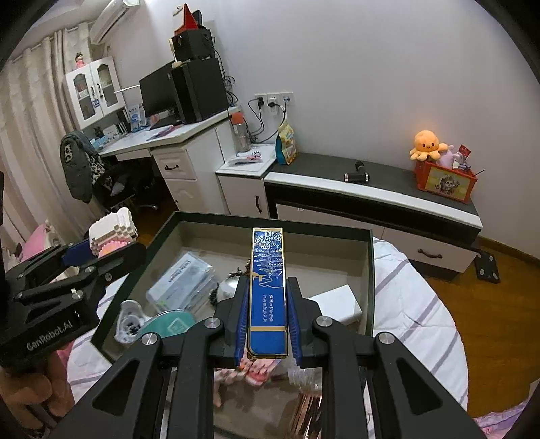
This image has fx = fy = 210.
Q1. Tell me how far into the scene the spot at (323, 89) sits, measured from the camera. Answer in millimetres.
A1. about 897 mm

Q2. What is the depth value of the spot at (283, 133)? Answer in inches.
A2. about 40.8 in

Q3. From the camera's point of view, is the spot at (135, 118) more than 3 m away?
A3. no

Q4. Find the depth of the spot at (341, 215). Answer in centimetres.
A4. about 95.1 cm

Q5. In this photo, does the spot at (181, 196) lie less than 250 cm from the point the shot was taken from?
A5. yes

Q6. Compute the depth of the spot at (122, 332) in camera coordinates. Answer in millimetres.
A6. about 167 mm

